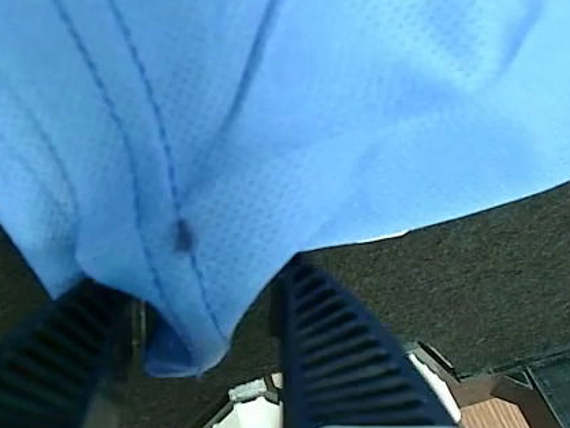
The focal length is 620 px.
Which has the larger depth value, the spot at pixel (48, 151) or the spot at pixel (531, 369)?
spot at pixel (531, 369)
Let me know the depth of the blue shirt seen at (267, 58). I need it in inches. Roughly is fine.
4
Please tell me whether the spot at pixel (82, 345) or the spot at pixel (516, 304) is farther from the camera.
spot at pixel (516, 304)
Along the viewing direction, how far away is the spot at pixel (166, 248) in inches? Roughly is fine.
4
